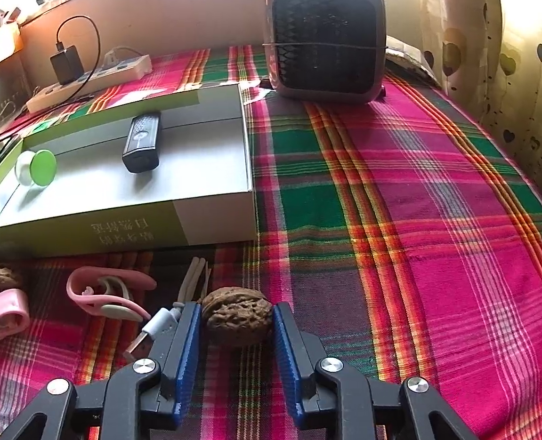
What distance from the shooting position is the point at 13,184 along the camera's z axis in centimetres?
20.6

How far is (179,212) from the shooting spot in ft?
0.45

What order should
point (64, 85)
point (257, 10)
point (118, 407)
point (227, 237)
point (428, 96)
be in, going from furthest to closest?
point (257, 10) > point (64, 85) > point (428, 96) > point (227, 237) > point (118, 407)

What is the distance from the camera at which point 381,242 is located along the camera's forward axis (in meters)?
0.16

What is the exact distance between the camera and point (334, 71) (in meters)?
0.24

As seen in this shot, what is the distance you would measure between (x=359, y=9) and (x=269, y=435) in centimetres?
30.3

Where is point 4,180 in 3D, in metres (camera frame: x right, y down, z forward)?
(-0.255, -0.044, 0.191)

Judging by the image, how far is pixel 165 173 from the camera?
0.667 ft

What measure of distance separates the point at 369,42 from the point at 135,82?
347 millimetres

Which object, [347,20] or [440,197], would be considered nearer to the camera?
[440,197]

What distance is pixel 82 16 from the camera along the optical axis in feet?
1.29

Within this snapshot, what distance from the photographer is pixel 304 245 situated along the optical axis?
157mm

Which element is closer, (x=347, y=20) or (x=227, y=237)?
(x=227, y=237)

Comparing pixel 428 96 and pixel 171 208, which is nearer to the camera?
pixel 171 208

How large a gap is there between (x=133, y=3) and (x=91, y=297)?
58.6cm

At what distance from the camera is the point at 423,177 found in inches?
7.78

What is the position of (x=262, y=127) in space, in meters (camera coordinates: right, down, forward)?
(-0.006, -0.081, 0.245)

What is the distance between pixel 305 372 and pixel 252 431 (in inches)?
1.92

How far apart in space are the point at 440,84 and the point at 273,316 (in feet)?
1.39

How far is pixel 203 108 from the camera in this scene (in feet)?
0.79

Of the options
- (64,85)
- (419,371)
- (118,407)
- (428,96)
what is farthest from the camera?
(64,85)

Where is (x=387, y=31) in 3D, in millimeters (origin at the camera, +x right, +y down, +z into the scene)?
(248, -379, 463)
